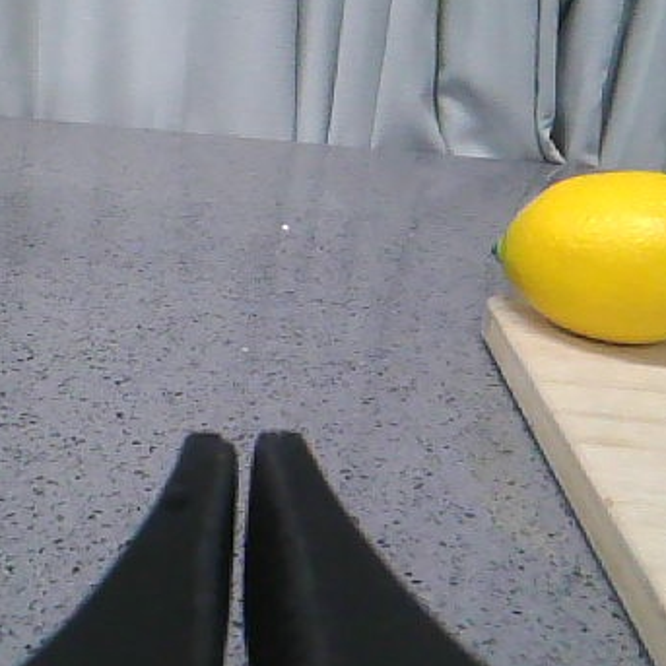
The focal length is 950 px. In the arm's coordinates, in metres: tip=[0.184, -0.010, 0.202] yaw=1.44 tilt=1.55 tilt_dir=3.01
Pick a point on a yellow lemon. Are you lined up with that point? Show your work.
Yellow lemon: pixel (628, 255)
Where the gripper would land if lowered vertically: below the picture
Offset right in the picture ~ 0.143 m
Offset up in the picture ~ 0.214 m
Picture right, in the arm's axes = (cos(yaw), sin(yaw)) = (cos(1.44), sin(1.44)) = (0.130, 0.991)
Picture up, in the arm's axes = (-sin(yaw), cos(yaw)) = (-0.991, 0.130)
Move = offset right * picture right + offset up * picture up = 0.143 * (0.130, 0.991) + 0.214 * (-0.991, 0.130) = (-0.193, 0.170) m
Target = tip + move = (0.184, -0.010) + (-0.193, 0.170) = (-0.009, 0.160) m
Distance to move = sqrt((-0.193)**2 + 0.170**2) = 0.257 m
Lined up (within 0.02 m)? 0.257 >= 0.02, so no
